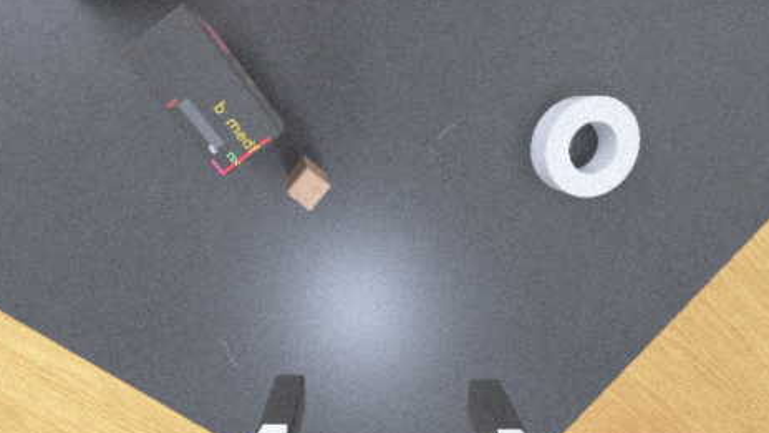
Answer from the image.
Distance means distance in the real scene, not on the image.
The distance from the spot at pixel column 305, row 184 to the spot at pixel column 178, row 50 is 82 mm.
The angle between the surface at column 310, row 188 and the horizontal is 0 deg.
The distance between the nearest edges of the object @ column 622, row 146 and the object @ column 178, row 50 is 155 mm.
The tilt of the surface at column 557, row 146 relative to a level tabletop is 0 deg.
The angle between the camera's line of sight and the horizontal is 72 deg.
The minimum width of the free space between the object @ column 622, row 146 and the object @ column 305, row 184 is 133 mm.
